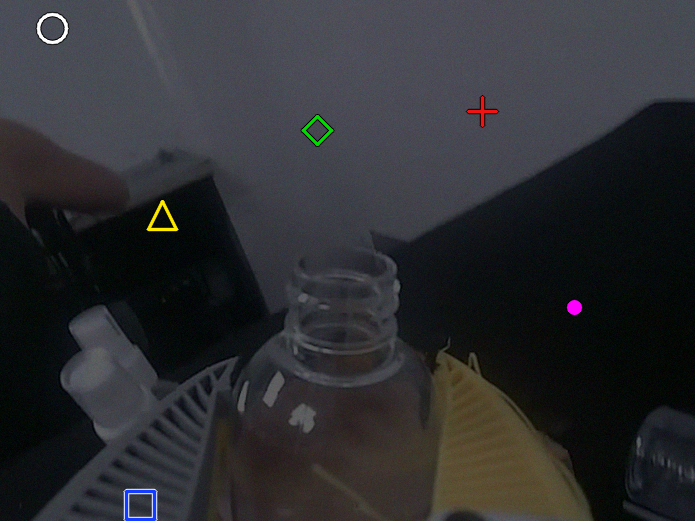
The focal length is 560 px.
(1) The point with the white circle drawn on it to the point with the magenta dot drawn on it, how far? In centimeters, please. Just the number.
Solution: 158.9
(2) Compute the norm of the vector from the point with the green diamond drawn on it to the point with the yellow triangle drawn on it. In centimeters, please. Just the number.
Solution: 44.7
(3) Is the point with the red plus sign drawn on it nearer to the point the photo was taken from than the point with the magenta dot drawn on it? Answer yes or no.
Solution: no
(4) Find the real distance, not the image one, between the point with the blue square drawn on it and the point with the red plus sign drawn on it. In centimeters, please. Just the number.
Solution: 93.6
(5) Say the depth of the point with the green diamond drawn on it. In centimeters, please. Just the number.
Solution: 130.3
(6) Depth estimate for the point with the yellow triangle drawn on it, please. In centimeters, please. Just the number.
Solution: 137.8
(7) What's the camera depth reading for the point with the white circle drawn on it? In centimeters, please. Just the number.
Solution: 148.0
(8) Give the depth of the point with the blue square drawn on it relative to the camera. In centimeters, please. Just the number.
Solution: 8.1
